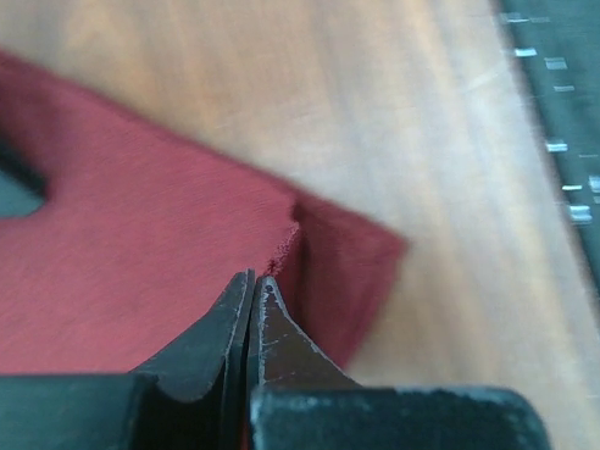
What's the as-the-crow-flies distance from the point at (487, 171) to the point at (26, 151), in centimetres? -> 20.9 centimetres.
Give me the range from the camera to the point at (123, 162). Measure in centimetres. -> 21.1 centimetres.
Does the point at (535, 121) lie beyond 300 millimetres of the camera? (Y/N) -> N.
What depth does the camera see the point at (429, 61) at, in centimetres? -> 17.5 centimetres.
